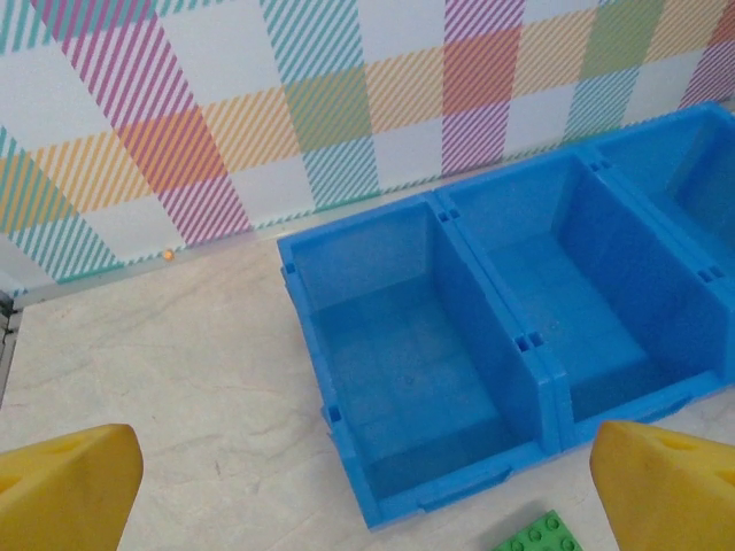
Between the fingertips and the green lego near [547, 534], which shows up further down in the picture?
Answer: The green lego near [547, 534].
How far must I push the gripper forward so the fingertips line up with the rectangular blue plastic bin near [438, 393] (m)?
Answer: 0.26 m.
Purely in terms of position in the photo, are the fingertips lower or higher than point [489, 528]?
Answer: Higher.
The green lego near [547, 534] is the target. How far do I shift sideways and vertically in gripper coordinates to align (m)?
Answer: Right 0.14 m / down 0.24 m.
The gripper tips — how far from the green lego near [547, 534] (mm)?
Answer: 316 mm.
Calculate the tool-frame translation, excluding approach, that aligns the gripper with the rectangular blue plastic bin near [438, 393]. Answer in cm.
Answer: Right 7 cm / down 21 cm.
